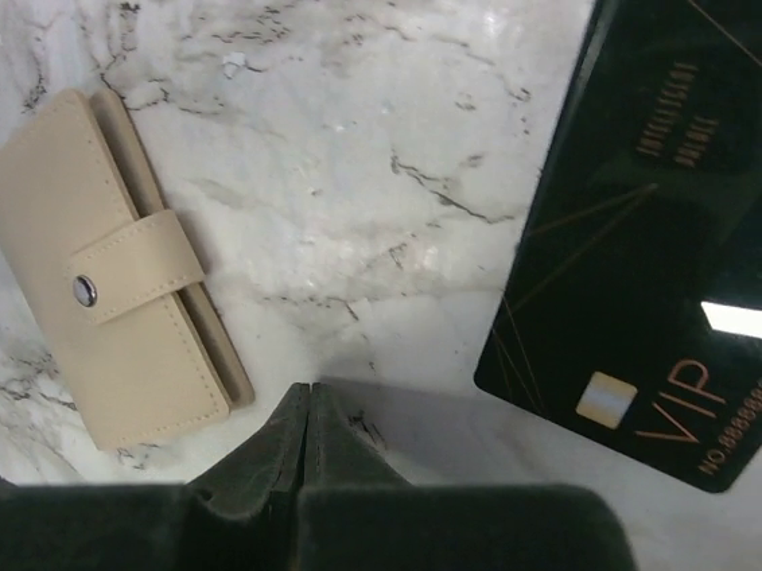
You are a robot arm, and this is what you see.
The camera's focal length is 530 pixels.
> I need the card holder near 102,259 at the black card. Do I move it left or right in the picture?
right
> From the camera's point of view, does the card holder near 102,259 need to move closer or farther to get to the black card?
closer
